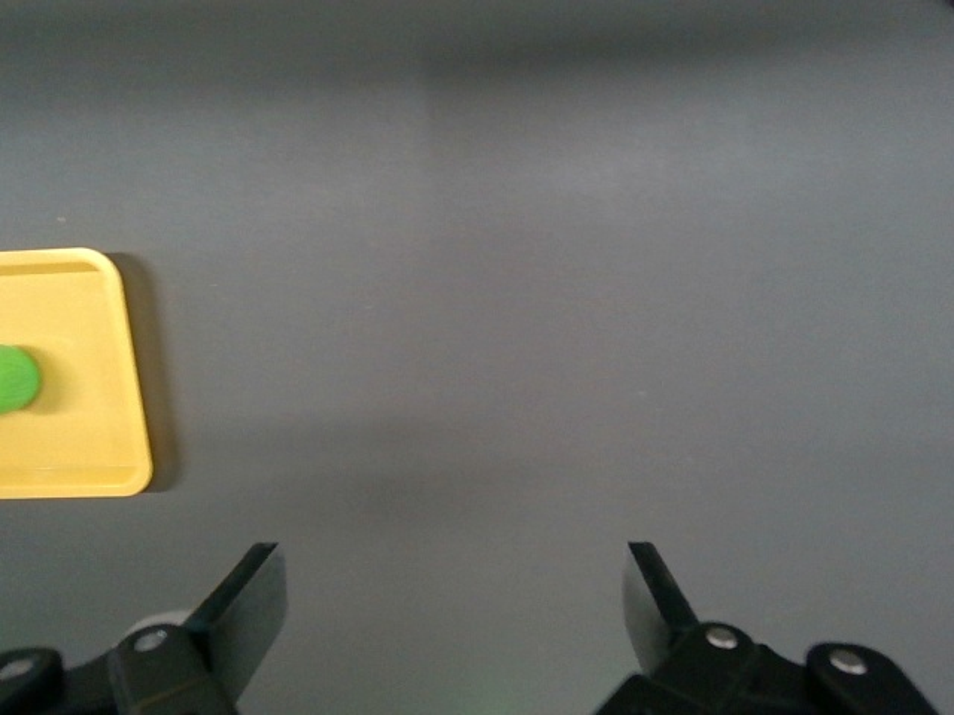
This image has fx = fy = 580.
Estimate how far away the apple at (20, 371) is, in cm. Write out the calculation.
Physical span ≈ 6.4 cm
Opposite edges: (20, 349), (20, 408)
Span in pixels = 408 − 349 = 59 px
Distance = focal length × physical span / span in pixels = 580 × 6.4 / 59 = 62.9 cm
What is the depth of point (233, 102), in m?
0.560
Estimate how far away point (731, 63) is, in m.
0.522
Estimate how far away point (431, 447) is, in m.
0.611
